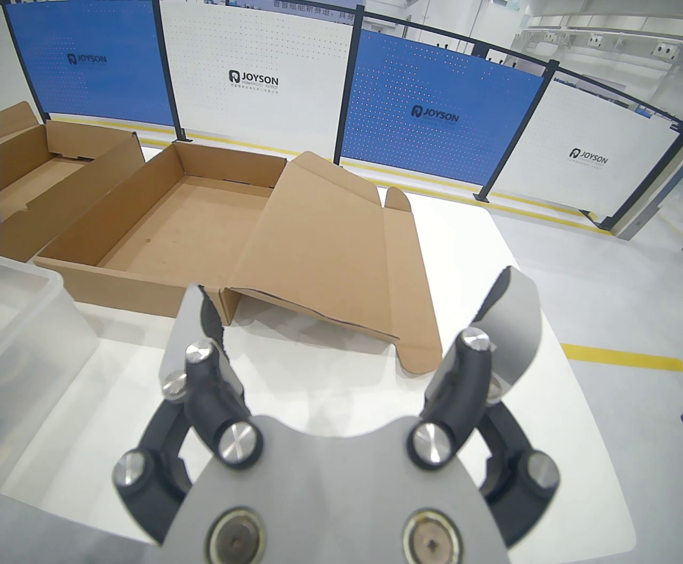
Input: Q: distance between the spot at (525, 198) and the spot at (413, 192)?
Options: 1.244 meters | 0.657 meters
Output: 1.244 meters
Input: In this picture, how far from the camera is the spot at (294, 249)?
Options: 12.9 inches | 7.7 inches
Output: 12.9 inches
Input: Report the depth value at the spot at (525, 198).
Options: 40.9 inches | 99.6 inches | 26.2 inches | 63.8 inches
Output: 99.6 inches
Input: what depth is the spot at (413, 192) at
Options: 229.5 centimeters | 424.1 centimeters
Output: 229.5 centimeters
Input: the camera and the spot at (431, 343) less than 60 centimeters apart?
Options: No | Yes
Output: Yes
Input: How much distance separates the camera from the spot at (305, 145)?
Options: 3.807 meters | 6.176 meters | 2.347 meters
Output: 2.347 meters
